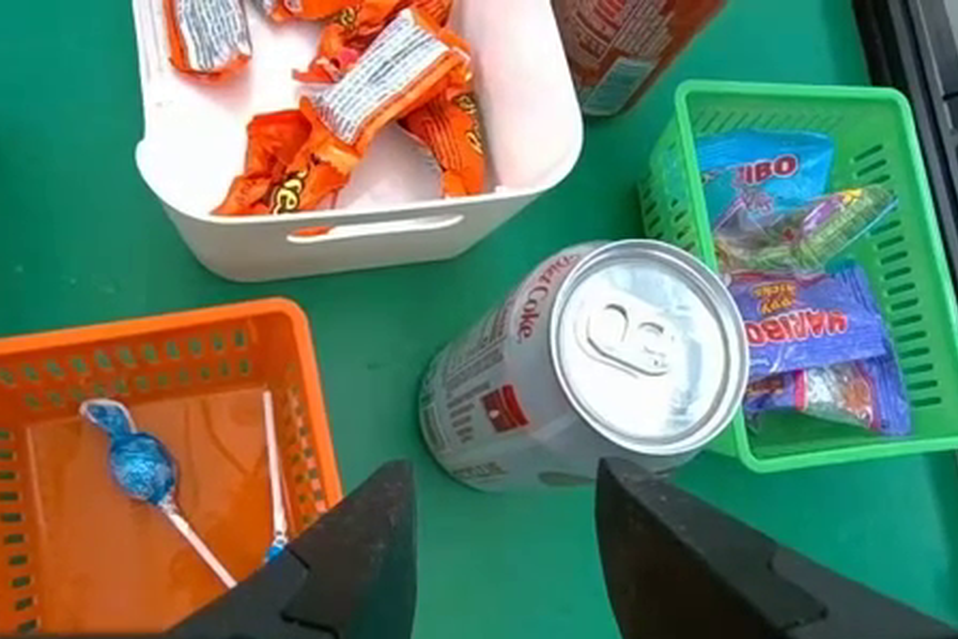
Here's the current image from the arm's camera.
The planar move that aligns the end effector with the orange tray at pixel (x=48, y=556) is one hundred forty-three millimetres left and eighty-three millimetres down.
Centering the claw on the green tray at pixel (x=860, y=116) means moving it one hundred seventy-three millimetres right and fifty-nine millimetres up.
From where the picture was taken, the green tray at pixel (x=860, y=116) is about two hundred ninety-six millimetres away.
The gap from the gripper tips to the silver can is around sixty-four millimetres.
